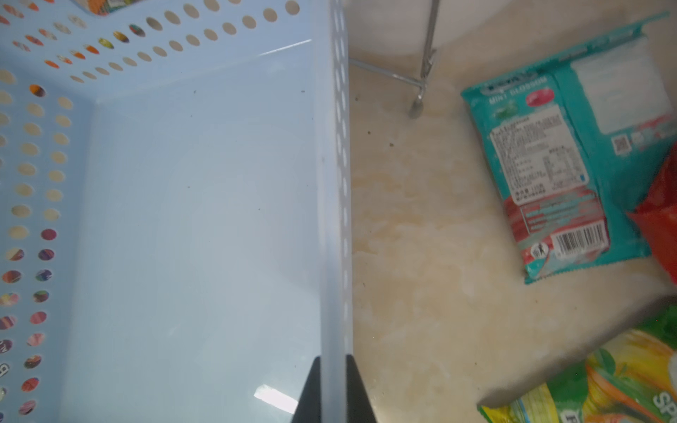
How far away does the surface at 372,362 sit from the point where this was shot, in mm?

202mm.

What is the true 3D distance from the surface at 372,362 to the surface at 54,184, in mm?

274mm.

From this vantage point, how far off is the surface at 143,161, in mm?

178mm.

From the camera's point of view, how much farther is the surface at 517,404 than the surface at 217,212, in mm?

25mm.

